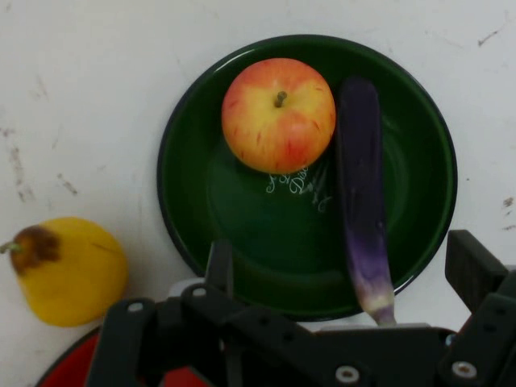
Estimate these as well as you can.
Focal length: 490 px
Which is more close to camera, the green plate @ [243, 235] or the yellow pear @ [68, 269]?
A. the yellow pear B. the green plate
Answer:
A. the yellow pear
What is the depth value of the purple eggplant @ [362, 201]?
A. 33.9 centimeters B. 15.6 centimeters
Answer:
A. 33.9 centimeters
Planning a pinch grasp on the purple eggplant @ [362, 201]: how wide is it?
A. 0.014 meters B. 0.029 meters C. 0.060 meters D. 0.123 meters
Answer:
B. 0.029 meters
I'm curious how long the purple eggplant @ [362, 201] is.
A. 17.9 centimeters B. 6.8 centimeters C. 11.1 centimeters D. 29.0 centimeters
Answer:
A. 17.9 centimeters
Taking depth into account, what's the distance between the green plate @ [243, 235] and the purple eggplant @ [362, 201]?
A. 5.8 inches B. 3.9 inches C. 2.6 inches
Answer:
B. 3.9 inches
